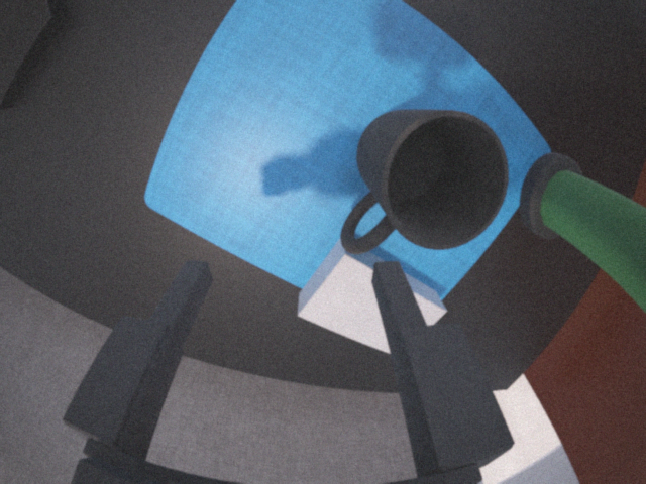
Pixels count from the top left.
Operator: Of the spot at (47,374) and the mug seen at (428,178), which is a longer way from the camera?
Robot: the spot at (47,374)
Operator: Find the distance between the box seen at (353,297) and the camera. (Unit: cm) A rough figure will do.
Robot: 22 cm
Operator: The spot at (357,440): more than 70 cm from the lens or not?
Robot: no
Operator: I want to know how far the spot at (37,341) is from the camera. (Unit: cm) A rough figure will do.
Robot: 35 cm
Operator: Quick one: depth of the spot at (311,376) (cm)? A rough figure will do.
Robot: 32 cm
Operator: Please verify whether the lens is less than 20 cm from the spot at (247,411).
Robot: no
